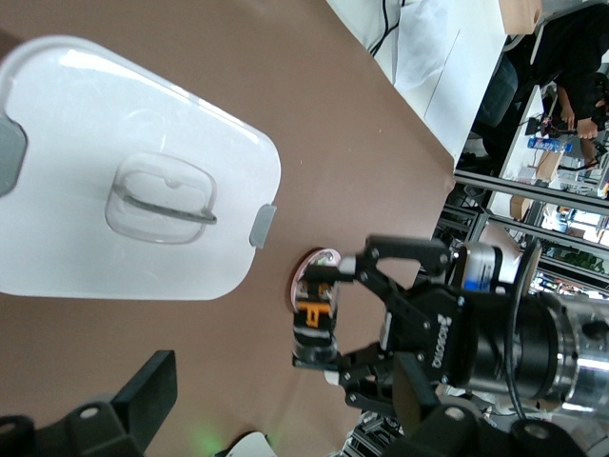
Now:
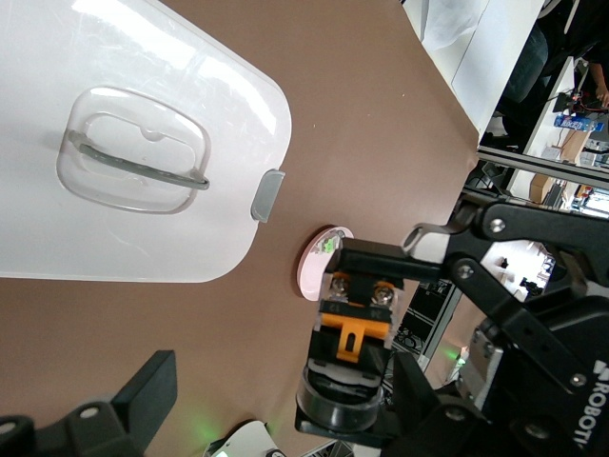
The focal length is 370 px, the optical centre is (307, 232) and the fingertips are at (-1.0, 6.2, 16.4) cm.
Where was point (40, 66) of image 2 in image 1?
[97, 141]
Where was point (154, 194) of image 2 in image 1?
[174, 229]
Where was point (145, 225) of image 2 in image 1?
[166, 253]
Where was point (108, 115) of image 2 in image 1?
[142, 172]
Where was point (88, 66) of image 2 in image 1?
[129, 138]
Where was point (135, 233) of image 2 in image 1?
[159, 260]
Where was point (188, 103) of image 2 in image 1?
[200, 158]
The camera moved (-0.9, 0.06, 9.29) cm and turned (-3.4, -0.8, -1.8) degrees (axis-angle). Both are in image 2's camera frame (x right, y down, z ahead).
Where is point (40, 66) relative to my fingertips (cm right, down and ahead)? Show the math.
Same point in image 1: (97, 141)
Lens distortion: small
With the camera's turn undone = (97, 141) rotated by (3.4, 0.8, 1.8) degrees = (104, 112)
Disparity in x = 104 − 40 = 64 px
Pixels from centre = 104 − 307 = -203 px
Depth = (focal length × move right − pixels from centre × move ahead) / disparity = (370 × (-0.9) − (-203) × 9.29) / 64 = (-333 − (-1885.87)) / 64 = 1552.87 / 64 = 24.3 cm
Right of the camera ≈ -17.7 cm
Down from the camera ≈ -11.1 cm
From the fingertips = (right, down, depth) − fingertips = (-17.7, -11.1, 24.3) − (-1.0, 6.2, 16.4) = (-16.7, -17.3, 7.9) cm
Would closing now pinch that exact spot? no
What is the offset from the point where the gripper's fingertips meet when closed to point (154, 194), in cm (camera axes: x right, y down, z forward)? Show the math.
Same point in image 1: (174, 229)
Lens distortion: small
With the camera's turn undone = (174, 229) rotated by (3.4, 0.8, 1.8) degrees = (180, 203)
Disparity in x = 180 − 154 = 26 px
Pixels from centre = 180 − 307 = -127 px
Depth = (focal length × move right − pixels from centre × move ahead) / disparity = (370 × (-0.9) − (-127) × 9.29) / 26 = (-333 − (-1179.83)) / 26 = 846.83 / 26 = 32.6 cm
Right of the camera = (x − centre x) × depth / focal length = (154 − 307) × 32.6 / 370 = -13.5 cm
Down from the camera = (y − centre y) × depth / focal length = (194 − 232) × 32.6 / 370 = -3.3 cm
From the fingertips = (right, down, depth) − fingertips = (-13.5, -3.3, 32.6) − (-1.0, 6.2, 16.4) = (-12.5, -9.5, 16.2) cm
Would closing now pinch that exact spot? no
